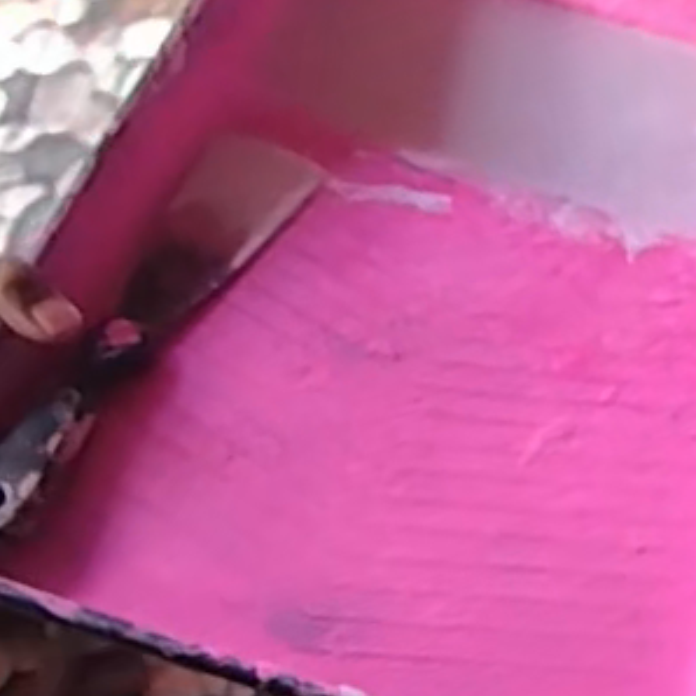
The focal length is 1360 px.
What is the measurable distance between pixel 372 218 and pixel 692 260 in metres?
0.129

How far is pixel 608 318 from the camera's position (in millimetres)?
515

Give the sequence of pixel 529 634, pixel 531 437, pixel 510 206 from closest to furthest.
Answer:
pixel 529 634, pixel 531 437, pixel 510 206

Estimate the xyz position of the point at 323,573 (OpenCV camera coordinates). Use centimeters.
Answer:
(-0.8, 7.6, 45.3)

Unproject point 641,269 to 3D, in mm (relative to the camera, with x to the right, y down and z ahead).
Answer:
(116, -31, 532)

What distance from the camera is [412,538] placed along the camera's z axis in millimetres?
459

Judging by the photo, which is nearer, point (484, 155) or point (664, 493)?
point (664, 493)

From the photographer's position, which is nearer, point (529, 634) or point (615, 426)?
point (529, 634)

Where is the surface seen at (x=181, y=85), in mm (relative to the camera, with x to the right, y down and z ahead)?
(-63, -100, 534)

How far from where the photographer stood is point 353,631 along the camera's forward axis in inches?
17.33

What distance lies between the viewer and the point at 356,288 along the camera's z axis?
522 mm

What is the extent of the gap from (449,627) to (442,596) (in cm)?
1.1

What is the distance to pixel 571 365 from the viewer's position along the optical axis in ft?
1.651

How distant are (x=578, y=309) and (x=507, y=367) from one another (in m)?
0.039

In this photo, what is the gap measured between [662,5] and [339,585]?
300 millimetres

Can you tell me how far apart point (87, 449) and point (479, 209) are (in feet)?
0.607

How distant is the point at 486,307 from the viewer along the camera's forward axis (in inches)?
20.51

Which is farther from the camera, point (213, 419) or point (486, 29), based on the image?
point (486, 29)

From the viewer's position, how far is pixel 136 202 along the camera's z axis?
0.522 metres

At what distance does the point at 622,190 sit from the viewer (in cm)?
58.1

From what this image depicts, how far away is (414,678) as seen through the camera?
426 mm

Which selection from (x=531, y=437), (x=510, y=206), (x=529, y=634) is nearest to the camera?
(x=529, y=634)

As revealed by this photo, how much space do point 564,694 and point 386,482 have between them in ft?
0.326
